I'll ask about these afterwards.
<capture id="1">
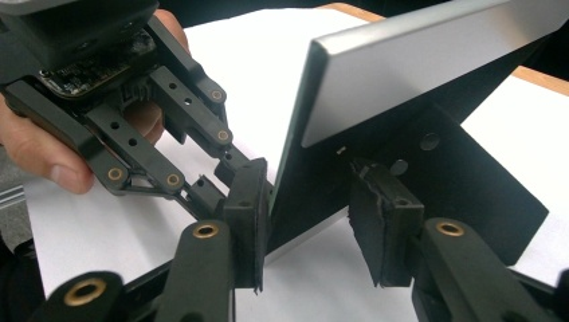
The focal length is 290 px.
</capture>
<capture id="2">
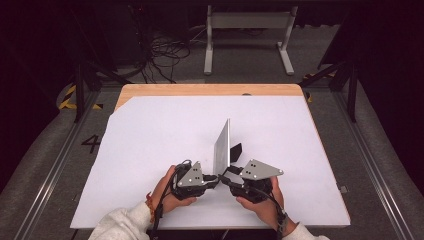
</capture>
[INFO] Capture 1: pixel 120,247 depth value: 19.0 cm
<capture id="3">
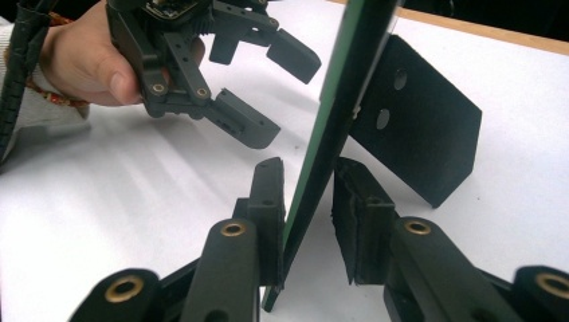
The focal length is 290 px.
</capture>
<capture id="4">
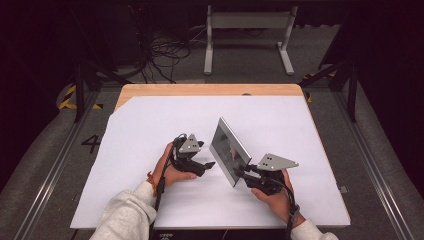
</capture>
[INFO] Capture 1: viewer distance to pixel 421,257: 6.6 cm
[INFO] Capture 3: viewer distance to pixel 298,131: 24.9 cm
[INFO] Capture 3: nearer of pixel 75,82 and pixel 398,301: pixel 398,301
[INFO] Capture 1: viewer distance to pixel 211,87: 14.7 cm
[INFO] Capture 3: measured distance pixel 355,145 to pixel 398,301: 16.9 cm
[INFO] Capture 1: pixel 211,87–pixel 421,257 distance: 12.1 cm
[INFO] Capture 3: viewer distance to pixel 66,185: 22.2 cm
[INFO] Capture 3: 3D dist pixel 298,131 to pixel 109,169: 15.6 cm
